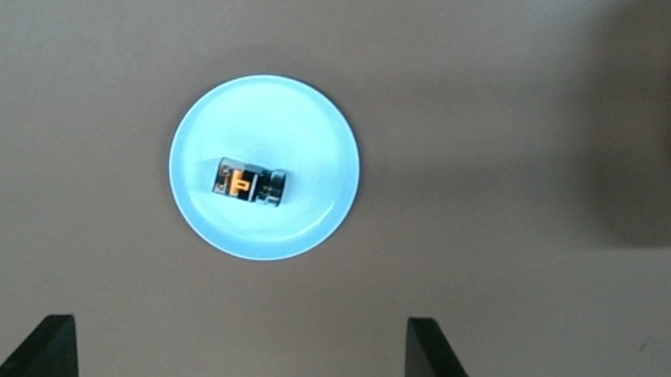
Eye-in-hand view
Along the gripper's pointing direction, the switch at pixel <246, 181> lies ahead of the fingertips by 14.5 inches.
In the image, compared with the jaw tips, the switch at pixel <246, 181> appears higher.
